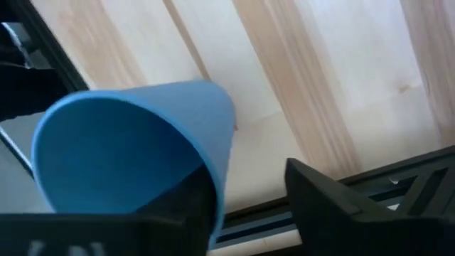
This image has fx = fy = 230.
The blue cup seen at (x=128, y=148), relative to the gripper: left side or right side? Left.
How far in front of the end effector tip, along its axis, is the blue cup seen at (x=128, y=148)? 26 mm.
